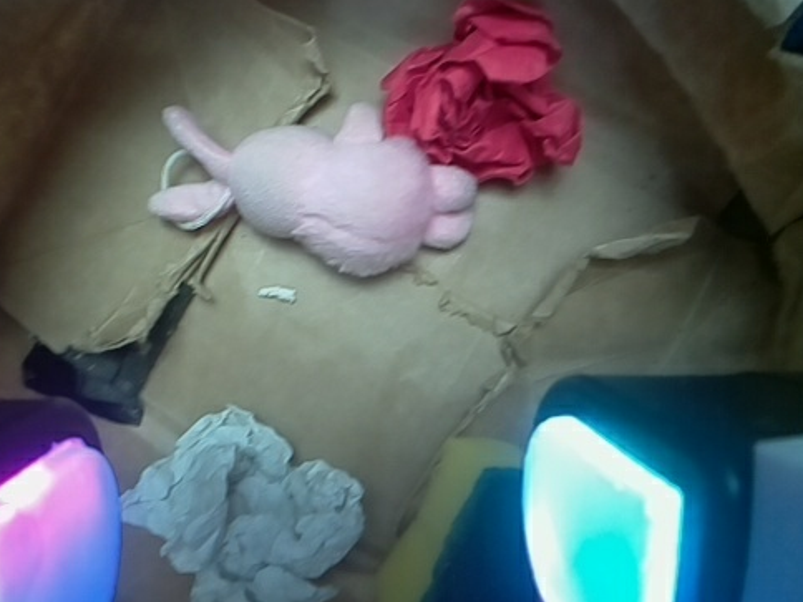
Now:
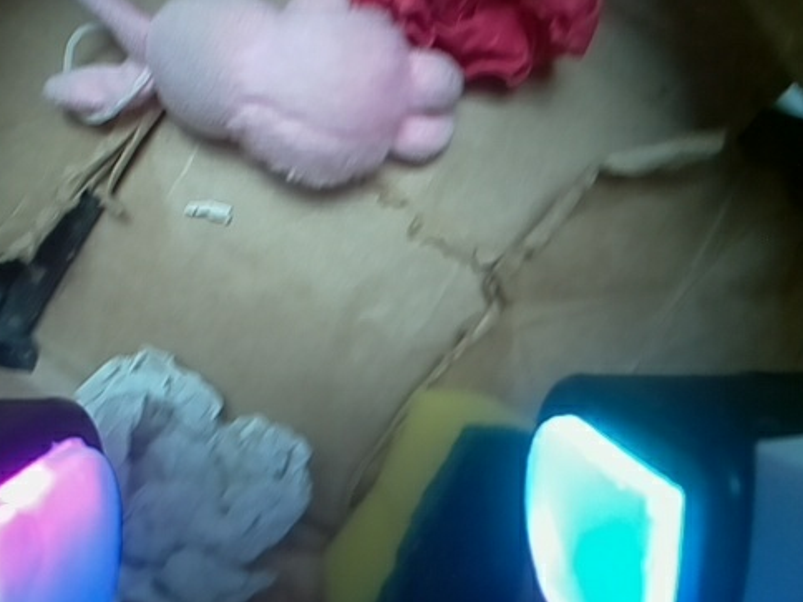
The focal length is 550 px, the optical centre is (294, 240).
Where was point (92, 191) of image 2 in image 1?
[186, 282]
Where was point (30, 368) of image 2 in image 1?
[138, 422]
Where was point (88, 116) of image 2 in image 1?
[183, 224]
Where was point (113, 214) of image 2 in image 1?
[203, 298]
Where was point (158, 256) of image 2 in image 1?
[237, 330]
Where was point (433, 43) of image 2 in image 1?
[451, 160]
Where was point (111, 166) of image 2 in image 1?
[201, 261]
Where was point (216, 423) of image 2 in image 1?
[288, 467]
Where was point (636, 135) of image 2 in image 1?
[630, 217]
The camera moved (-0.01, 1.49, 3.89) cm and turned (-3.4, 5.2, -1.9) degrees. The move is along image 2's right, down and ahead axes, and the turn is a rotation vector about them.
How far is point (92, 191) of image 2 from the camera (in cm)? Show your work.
Match in image 1: (186, 282)
Lens distortion: small
Corrected for the turn = (186, 282) rotated by (3.4, -5.2, 1.9) degrees = (133, 245)
Disparity in y = 245 - 191 = 54 px
Pixels from centre = 245 - 240 = 5 px
Depth = (focal length * move down - pixels from centre * move ahead) / disparity = (550 * 1.49 - 5 * 3.89) / 54 = (819.5 - 19.45) / 54 = 800.05 / 54 = 14.8 cm
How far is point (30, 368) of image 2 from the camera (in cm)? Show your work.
Match in image 1: (138, 422)
Lens distortion: small
Corrected for the turn = (138, 422) rotated by (3.4, -5.2, 1.9) degrees = (80, 385)
Disparity in x = 80 - 30 = 50 px
Pixels from centre = 80 - 294 = -214 px
Depth = (focal length * move right - pixels from centre * move ahead) / disparity = (550 * (-0.01) - (-214) * 3.89) / 50 = (-5.5 - (-832.46)) / 50 = 826.96 / 50 = 16.5 cm
